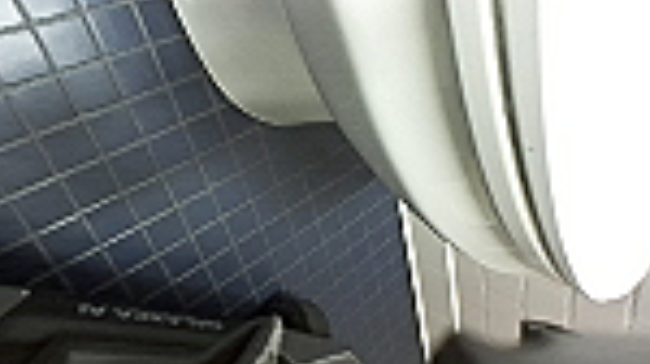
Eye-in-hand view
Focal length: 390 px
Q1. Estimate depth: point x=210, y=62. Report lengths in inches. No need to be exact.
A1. 20 in.

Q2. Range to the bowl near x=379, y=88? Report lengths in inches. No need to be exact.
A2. 7 in.

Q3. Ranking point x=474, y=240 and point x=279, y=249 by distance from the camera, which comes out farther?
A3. Point x=279, y=249.

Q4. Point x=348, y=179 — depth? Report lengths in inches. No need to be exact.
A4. 30 in.

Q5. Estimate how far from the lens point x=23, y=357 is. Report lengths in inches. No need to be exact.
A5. 11 in.

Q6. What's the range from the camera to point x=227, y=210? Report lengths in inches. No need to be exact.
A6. 24 in.

